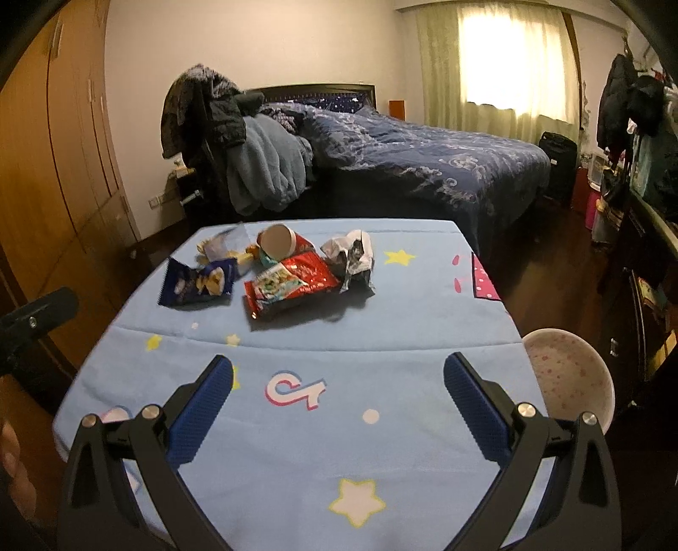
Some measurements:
1. Whats the length of the red snack wrapper seen at x=302, y=276
Reply in plain English.
Probably 10.7 centimeters.
2. How far is the red snack wrapper seen at x=302, y=276 away from the pink-speckled bin seen at x=547, y=347? Reply in plain English.
Best guess: 42.3 centimeters.
3. What distance is the pink-speckled bin seen at x=547, y=347 from the camera at? Reply in plain English.
Approximately 33.7 centimeters.
